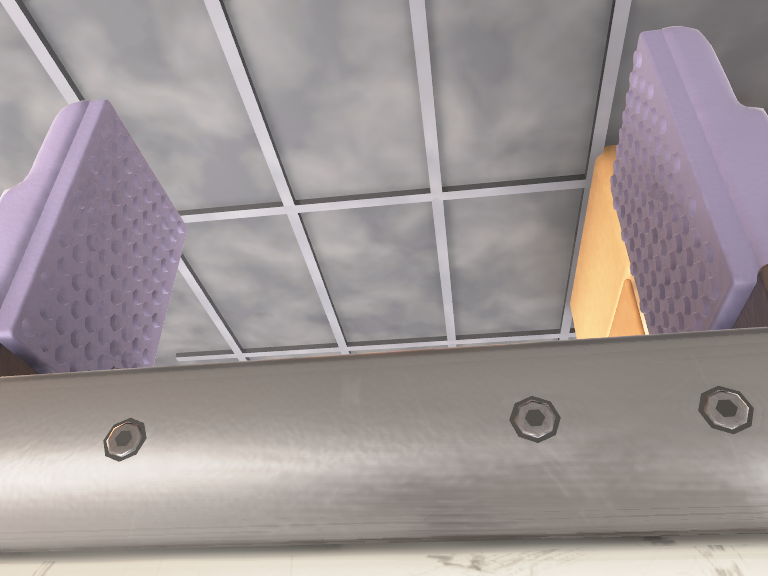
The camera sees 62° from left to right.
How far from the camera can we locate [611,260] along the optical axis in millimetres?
299

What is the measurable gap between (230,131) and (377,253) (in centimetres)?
11.8

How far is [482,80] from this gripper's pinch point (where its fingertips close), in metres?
0.175

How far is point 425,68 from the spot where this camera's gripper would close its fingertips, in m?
0.162

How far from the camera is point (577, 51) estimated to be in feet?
0.893

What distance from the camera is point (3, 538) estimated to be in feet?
0.211

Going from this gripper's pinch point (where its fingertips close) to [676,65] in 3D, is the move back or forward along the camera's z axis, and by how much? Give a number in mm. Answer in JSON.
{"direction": "back", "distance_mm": 28}

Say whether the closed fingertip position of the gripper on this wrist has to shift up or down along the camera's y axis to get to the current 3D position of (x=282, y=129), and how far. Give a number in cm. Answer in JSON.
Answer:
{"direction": "up", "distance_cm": 4.8}

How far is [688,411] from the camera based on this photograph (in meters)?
0.061

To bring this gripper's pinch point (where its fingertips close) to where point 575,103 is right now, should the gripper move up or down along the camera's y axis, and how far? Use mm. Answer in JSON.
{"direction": "up", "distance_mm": 56}

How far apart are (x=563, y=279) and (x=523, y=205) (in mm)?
78

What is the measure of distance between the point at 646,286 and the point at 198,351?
1.383ft

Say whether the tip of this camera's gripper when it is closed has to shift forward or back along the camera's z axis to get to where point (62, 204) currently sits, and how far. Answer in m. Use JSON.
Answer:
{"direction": "back", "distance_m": 0.025}

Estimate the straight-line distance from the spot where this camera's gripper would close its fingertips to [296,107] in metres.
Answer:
0.183

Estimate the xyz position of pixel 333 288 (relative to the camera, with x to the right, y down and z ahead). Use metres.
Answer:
(-0.033, 0.000, 0.417)

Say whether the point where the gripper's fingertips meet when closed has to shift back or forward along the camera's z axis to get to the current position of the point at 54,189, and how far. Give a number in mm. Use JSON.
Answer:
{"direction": "back", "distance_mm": 22}

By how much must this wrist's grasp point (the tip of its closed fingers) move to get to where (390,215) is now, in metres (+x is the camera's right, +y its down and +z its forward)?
(0.005, -0.012, 0.230)

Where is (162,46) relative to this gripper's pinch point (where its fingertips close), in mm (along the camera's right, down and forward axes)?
(-93, -74, 144)

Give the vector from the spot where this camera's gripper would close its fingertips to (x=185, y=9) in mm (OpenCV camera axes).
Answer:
(-79, -84, 130)

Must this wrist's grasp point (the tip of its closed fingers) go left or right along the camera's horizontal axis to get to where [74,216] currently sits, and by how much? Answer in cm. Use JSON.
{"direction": "left", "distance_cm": 5.0}
